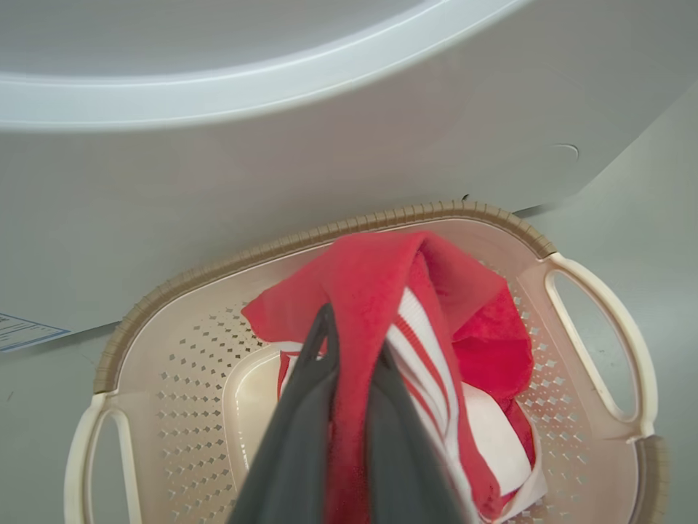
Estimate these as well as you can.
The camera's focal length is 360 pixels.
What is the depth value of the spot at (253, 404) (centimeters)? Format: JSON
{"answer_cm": 32.0}
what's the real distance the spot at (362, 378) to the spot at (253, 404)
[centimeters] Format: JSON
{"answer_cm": 28.4}
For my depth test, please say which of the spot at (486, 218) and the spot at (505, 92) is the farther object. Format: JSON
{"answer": "spot at (486, 218)"}
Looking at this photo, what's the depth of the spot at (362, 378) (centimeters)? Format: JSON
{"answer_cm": 7.3}
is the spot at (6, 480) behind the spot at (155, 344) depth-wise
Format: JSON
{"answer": true}
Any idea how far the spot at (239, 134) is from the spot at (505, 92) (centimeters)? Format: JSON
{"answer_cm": 14.6}
